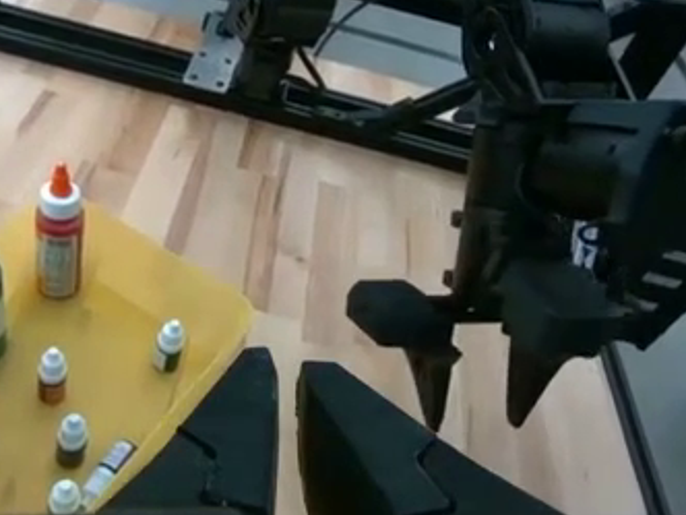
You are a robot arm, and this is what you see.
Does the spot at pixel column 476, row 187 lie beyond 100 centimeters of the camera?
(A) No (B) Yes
(A)

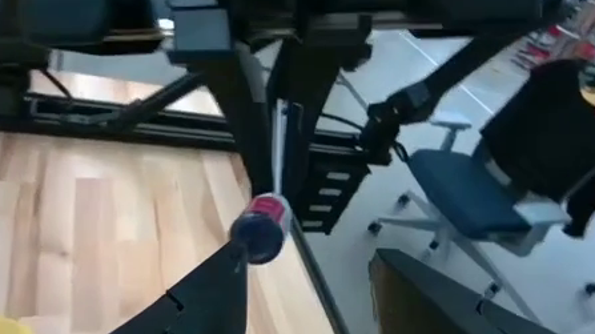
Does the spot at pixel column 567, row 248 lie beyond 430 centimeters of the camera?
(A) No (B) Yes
(A)

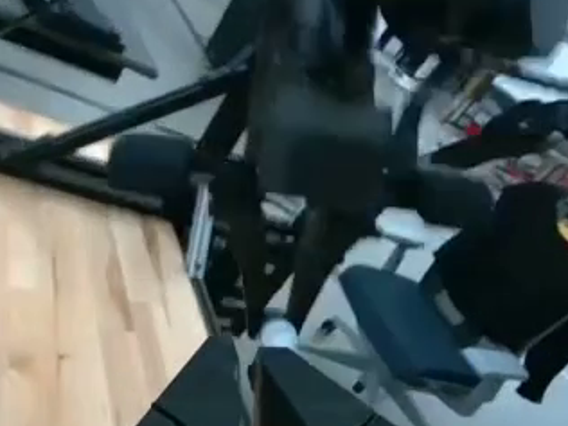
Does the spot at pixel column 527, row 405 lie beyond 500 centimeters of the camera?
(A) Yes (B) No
(B)

